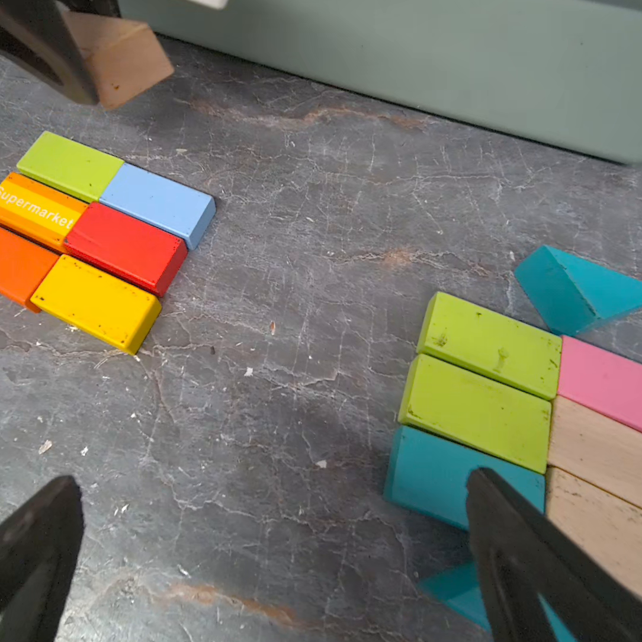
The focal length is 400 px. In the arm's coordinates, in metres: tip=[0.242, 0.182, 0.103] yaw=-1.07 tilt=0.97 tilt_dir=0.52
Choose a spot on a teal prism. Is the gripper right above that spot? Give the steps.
Teal prism: pixel (432, 473)
Spot straight below the gripper: (275, 513)
Error right in the picture ≈ 0.066 m
Error up in the picture ≈ 0.015 m
Picture right, in the arm's axes = (cos(yaw), sin(yaw)) = (cos(-1.07), sin(-1.07)) = (0.480, -0.877)
Picture up, in the arm's axes = (-sin(yaw), cos(yaw)) = (0.877, 0.480)
Move = error right × picture right + error up × picture up = 0.066 × (0.480, -0.877) + 0.015 × (0.877, 0.480) = (0.045, -0.051) m
Goal = tip + move = (0.242, 0.182) + (0.045, -0.051) = (0.287, 0.131) m
Length of the move = √(0.045² + (-0.051)²) = 0.068 m
Lined up (within 0.02 m)? 0.068 ≥ 0.02, so no
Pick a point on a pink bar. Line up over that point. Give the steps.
Pink bar: pixel (628, 393)
Spot straight below the gripper: (275, 513)
Error right in the picture ≈ 0.160 m
Error up in the picture ≈ 0.047 m
Picture right, in the arm's axes = (cos(yaw), sin(yaw)) = (cos(-1.07), sin(-1.07)) = (0.480, -0.877)
Picture up, in the arm's axes = (-sin(yaw), cos(yaw)) = (0.877, 0.480)
Move = error right × picture right + error up × picture up = 0.160 × (0.480, -0.877) + 0.047 × (0.877, 0.480) = (0.118, -0.118) m
Goal = tip + move = (0.242, 0.182) + (0.118, -0.118) = (0.360, 0.064) m
Length of the move = √(0.118² + (-0.118)²) = 0.167 m
Lined up before moving (within 0.02 m)? 0.167 ≥ 0.02, so no
